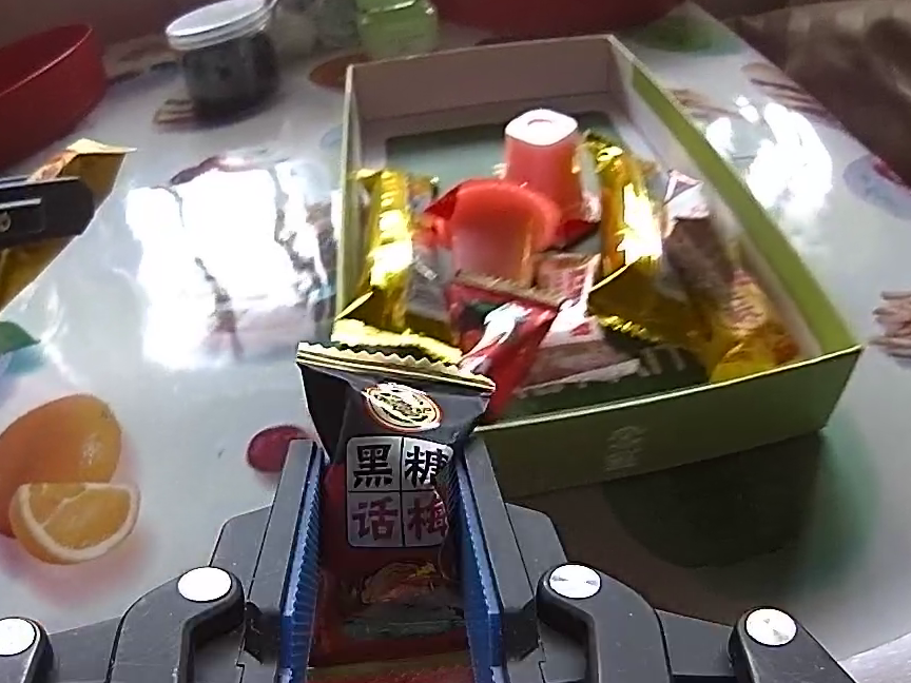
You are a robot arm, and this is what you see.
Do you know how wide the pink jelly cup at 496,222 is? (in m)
0.040 meters
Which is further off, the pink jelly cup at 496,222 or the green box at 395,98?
the green box
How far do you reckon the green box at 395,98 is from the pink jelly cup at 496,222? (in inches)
6.3 inches
